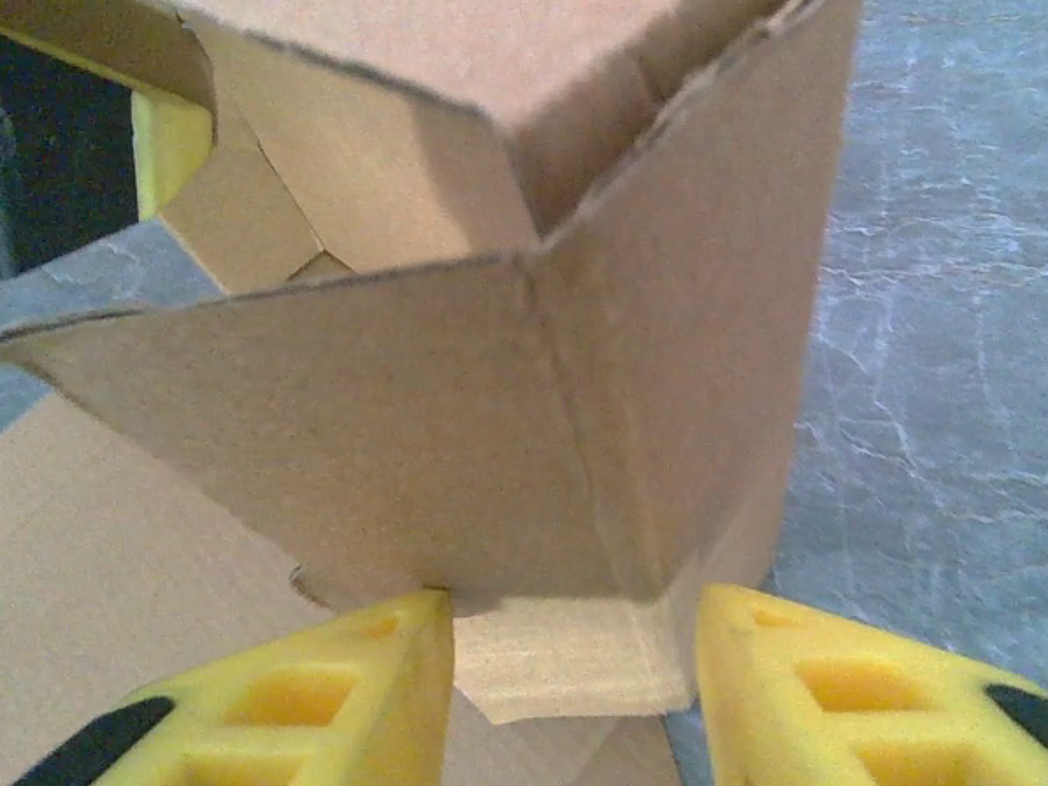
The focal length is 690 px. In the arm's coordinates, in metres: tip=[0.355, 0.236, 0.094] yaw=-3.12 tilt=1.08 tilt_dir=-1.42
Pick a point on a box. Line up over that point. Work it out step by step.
Box: pixel (590, 407)
Going straight down, the gripper lands at: (571, 617)
Gap right in the picture ≈ 0.012 m
Gap up in the picture ≈ 0.007 m
Picture right, in the arm's axes = (cos(yaw), sin(yaw)) = (cos(-3.12), sin(-3.12)) = (-1.000, -0.022)
Picture up, in the arm's axes = (-sin(yaw), cos(yaw)) = (0.022, -1.000)
Move = gap right × picture right + gap up × picture up = 0.012 × (-1.000, -0.022) + 0.007 × (0.022, -1.000) = (-0.012, -0.007) m
Goal = tip + move = (0.355, 0.236) + (-0.012, -0.007) = (0.343, 0.229) m
Length of the move = √((-0.012)² + (-0.007)²) = 0.014 m
Lined up before the move (within 0.02 m)? 0.014 < 0.02, so yes
